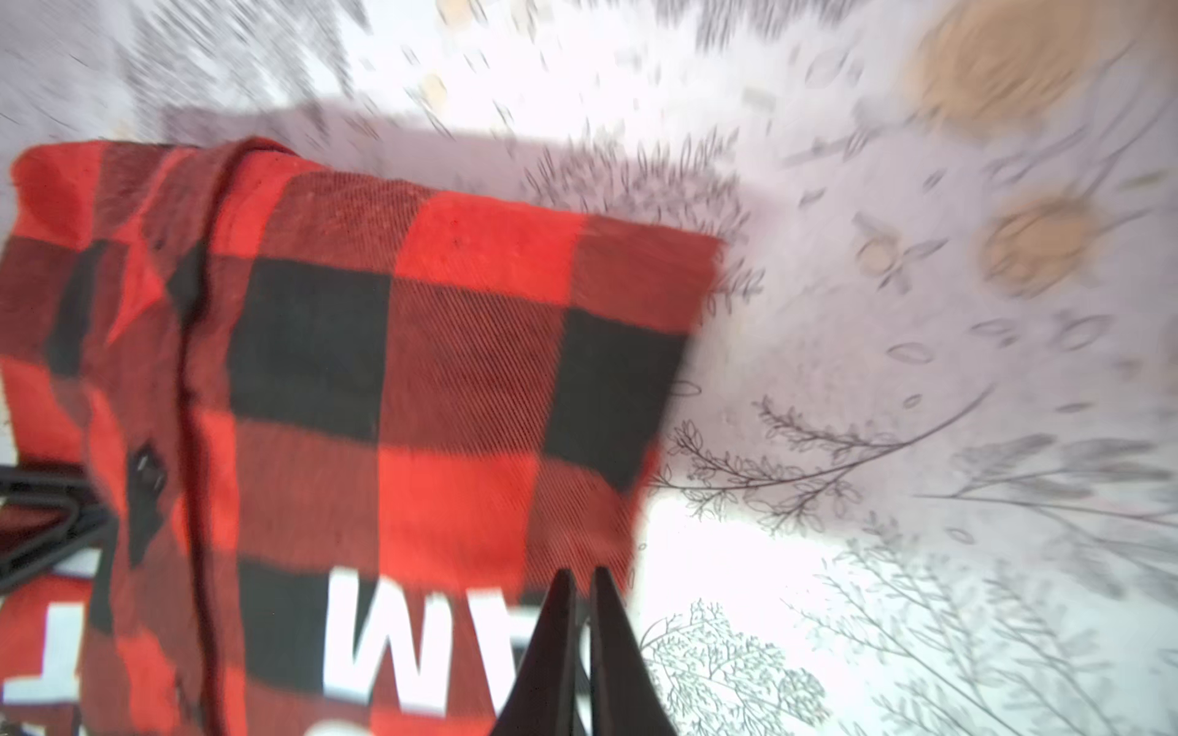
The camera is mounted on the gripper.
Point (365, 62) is 0 millimeters above the table.
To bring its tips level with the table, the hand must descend 41 millimeters.
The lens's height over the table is 121 millimeters.
